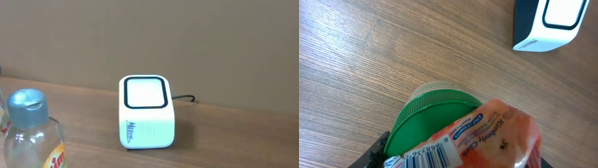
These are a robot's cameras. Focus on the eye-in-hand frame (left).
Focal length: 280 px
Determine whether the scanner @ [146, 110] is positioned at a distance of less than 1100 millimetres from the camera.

yes

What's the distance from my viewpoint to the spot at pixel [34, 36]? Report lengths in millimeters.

714 millimetres

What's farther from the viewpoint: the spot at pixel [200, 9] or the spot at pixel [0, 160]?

the spot at pixel [200, 9]

